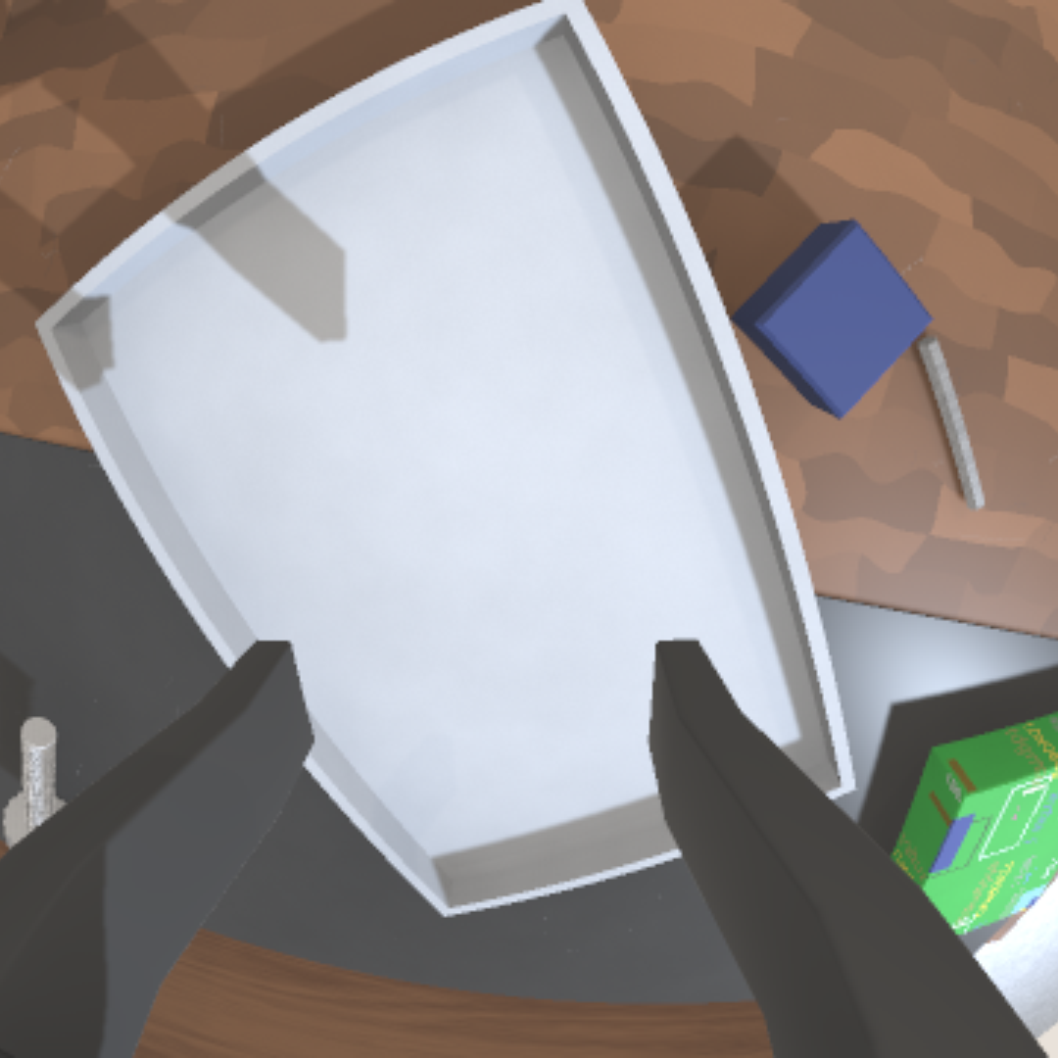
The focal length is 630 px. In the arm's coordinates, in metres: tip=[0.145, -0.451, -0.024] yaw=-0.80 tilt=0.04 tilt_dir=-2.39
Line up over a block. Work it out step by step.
Block: pixel (833, 315)
Spot straight below the gripper: (497, 544)
Gap right in the picture ≈ 0.079 m
Gap up in the picture ≈ 0.063 m
Picture right, in the arm's axes = (cos(yaw), sin(yaw)) = (cos(-0.80), sin(-0.80)) = (0.697, -0.717)
Picture up, in the arm's axes = (-sin(yaw), cos(yaw)) = (0.717, 0.697)
Move = gap right × picture right + gap up × picture up = 0.079 × (0.697, -0.717) + 0.063 × (0.717, 0.697) = (0.100, -0.013) m
New position = tip + move = (0.145, -0.451) + (0.100, -0.013) = (0.245, -0.464) m
Length of the move = √(0.100² + (-0.013)²) = 0.101 m
Already lined up (within 0.02 m)? 0.101 ≥ 0.02, so no
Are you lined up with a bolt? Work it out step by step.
Bolt: pixel (36, 780)
Spot straight below the gripper: (497, 544)
Gap right in the picture ≈ -0.199 m
Gap up in the picture ≈ -0.093 m
Picture right, in the arm's axes = (cos(yaw), sin(yaw)) = (cos(-0.80), sin(-0.80)) = (0.697, -0.717)
Picture up, in the arm's axes = (-sin(yaw), cos(yaw)) = (0.717, 0.697)
Move = gap right × picture right + gap up × picture up = -0.199 × (0.697, -0.717) + (-0.093) × (0.717, 0.697) = (-0.205, 0.078) m
New position = tip + move = (0.145, -0.451) + (-0.205, 0.078) = (-0.060, -0.373) m
Length of the move = √((-0.205)² + 0.078²) = 0.219 m
Lined up (within 0.02 m)? 0.219 ≥ 0.02, so no
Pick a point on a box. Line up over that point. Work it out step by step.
Box: pixel (1006, 812)
Spot straight below the gripper: (497, 544)
Gap right in the picture ≈ 0.191 m
Gap up in the picture ≈ -0.110 m
Picture right, in the arm's axes = (cos(yaw), sin(yaw)) = (cos(-0.80), sin(-0.80)) = (0.697, -0.717)
Picture up, in the arm's axes = (-sin(yaw), cos(yaw)) = (0.717, 0.697)
Move = gap right × picture right + gap up × picture up = 0.191 × (0.697, -0.717) + (-0.110) × (0.717, 0.697) = (0.054, -0.214) m
New position = tip + move = (0.145, -0.451) + (0.054, -0.214) = (0.199, -0.665) m
Length of the move = √(0.054² + (-0.214)²) = 0.221 m
Already lined up (within 0.02 m)? 0.221 ≥ 0.02, so no
